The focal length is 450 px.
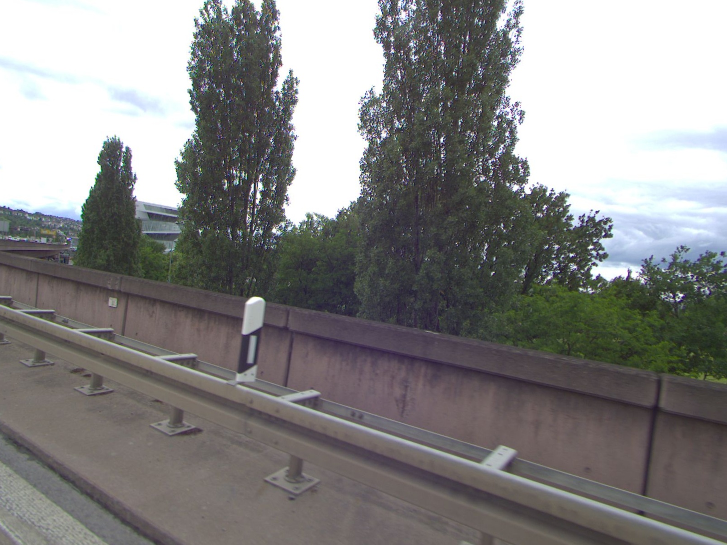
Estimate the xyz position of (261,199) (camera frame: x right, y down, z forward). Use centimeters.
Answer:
(-540, -370, 2354)

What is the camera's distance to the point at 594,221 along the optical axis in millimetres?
26679

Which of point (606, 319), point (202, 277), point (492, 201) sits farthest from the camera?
point (202, 277)

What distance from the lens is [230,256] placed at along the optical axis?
67.2 ft

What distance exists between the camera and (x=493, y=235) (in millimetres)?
14932

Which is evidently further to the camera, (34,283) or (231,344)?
(34,283)

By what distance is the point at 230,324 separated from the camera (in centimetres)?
493

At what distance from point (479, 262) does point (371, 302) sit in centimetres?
370

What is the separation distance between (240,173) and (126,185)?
38.6m

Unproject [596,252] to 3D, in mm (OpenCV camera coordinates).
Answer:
(13943, -1139, 27081)

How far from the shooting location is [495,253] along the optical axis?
14.3 meters

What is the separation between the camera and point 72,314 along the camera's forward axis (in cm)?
693

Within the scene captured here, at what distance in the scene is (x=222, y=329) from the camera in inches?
196

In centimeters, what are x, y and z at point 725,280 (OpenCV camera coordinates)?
(1770, 41, 2222)

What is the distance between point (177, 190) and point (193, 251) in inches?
155

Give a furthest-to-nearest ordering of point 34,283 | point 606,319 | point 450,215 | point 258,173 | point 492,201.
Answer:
point 258,173 > point 606,319 > point 492,201 > point 450,215 > point 34,283

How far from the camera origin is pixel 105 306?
21.0ft

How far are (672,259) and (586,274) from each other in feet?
14.6

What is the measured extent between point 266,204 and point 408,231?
9.98 m

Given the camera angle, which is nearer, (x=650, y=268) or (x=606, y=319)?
(x=606, y=319)

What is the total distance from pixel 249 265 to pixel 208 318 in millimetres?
18487

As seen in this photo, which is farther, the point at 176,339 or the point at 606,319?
the point at 606,319

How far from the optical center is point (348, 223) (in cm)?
2778
